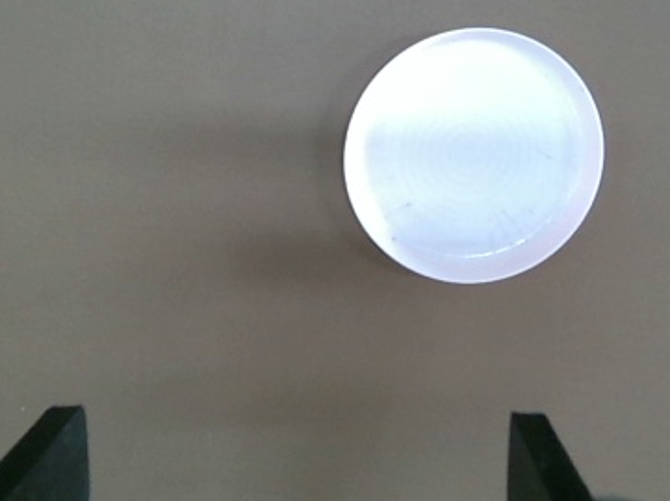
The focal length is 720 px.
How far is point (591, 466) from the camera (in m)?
0.58
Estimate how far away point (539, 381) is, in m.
0.56
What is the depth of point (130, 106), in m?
0.51
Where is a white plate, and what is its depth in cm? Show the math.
Location: (476, 156)
Opposite edges: (344, 155), (604, 155)
Span in pixels = 604 − 344 = 260 px
Physical span ≈ 18.5 cm
Distance from the camera = focal length × physical span ÷ span in pixels = 720 × 18.5 ÷ 260 = 51.2 cm
